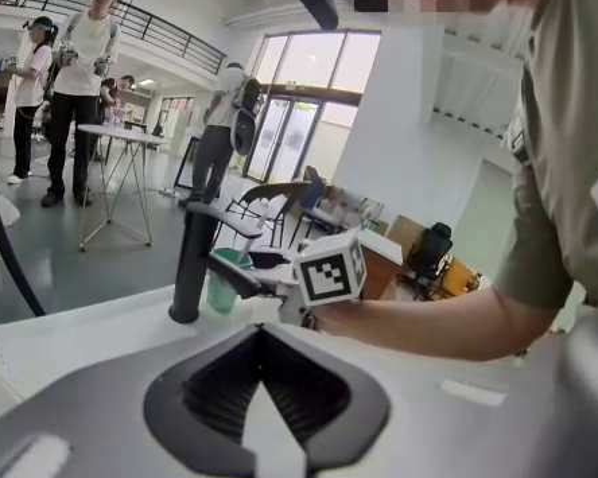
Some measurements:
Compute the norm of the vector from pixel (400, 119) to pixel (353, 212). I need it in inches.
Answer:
Approximately 77.1 in.
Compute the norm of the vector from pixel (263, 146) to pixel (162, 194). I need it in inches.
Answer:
Approximately 136.9 in.
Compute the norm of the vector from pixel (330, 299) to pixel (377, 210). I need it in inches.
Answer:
Approximately 141.9 in.
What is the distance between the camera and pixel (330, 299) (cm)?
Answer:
Approximately 24.4 cm.
